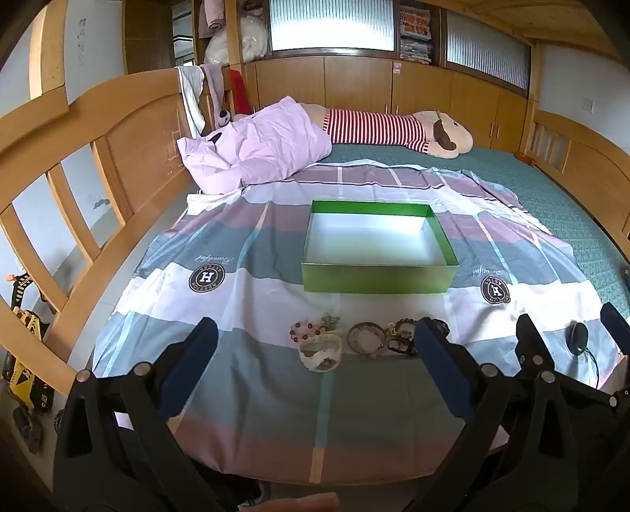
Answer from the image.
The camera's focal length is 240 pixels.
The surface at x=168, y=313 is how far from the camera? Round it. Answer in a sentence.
From where the picture was taken, the surface at x=168, y=313 is about 39cm away.

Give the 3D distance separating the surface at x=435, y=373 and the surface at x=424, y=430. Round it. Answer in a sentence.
The real-world distance between the surface at x=435, y=373 and the surface at x=424, y=430 is approximately 25cm.

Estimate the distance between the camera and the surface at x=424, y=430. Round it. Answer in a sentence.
In camera coordinates, the surface at x=424, y=430 has a depth of 23cm.

